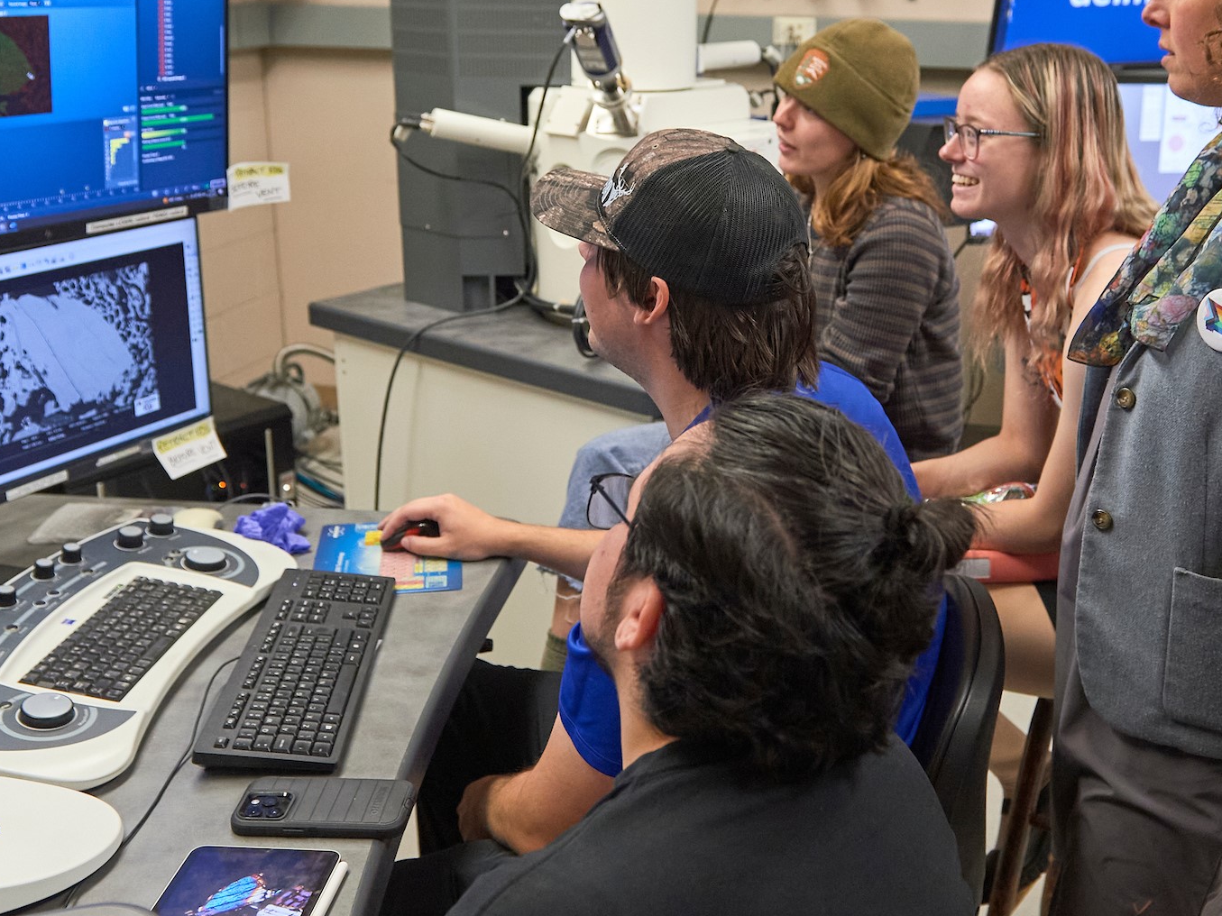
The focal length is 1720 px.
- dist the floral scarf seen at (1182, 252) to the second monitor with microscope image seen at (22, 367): 1.3 m
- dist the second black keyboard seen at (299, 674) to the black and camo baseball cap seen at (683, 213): 0.6 m
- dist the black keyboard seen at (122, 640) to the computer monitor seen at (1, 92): 0.7 m
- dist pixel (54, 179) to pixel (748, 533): 1.2 m
